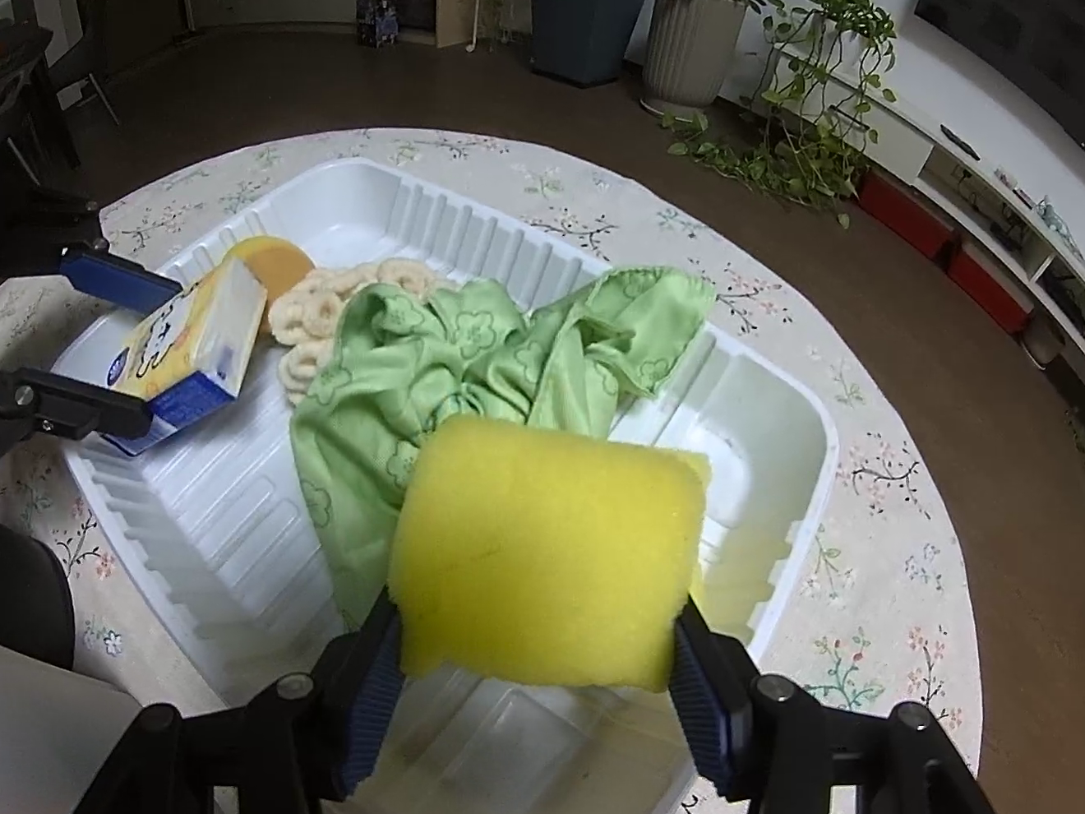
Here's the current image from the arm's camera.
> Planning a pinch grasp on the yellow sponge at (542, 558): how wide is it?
64 millimeters
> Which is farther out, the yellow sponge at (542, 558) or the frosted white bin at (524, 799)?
the frosted white bin
